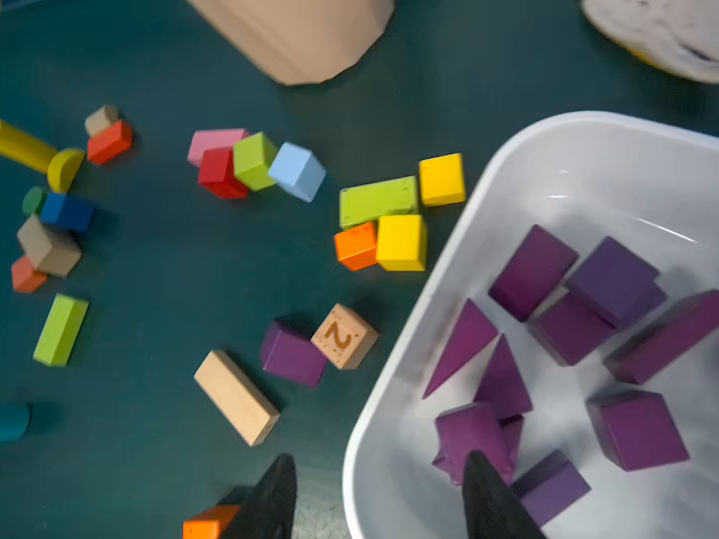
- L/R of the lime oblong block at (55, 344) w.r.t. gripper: Left
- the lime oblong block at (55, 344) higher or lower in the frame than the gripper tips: Higher
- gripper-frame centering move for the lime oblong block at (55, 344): 31.2 centimetres left, 10.9 centimetres down
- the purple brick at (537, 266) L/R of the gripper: Right
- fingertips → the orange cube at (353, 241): 16.6 centimetres
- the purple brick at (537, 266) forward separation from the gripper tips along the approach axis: 12.1 centimetres
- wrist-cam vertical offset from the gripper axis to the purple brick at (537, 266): 0.7 centimetres up
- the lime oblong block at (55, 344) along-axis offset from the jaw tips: 20.4 centimetres
